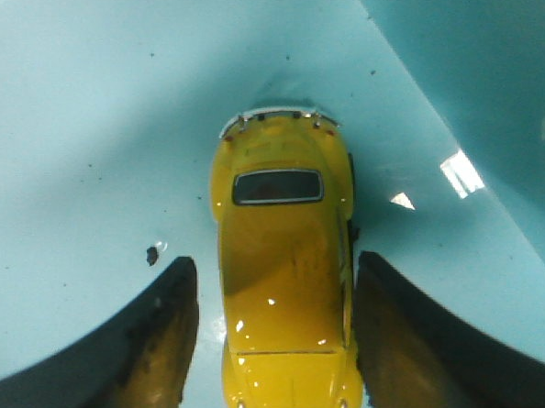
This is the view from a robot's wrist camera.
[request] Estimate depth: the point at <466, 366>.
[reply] Somewhere near 2.6 inches.
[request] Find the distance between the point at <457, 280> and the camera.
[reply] I'd say 6.2 inches.
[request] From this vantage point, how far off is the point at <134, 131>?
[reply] Somewhere near 6.1 inches.
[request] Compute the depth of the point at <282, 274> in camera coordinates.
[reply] 4.7 inches from the camera.
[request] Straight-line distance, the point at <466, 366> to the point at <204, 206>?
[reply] The distance is about 4.3 inches.
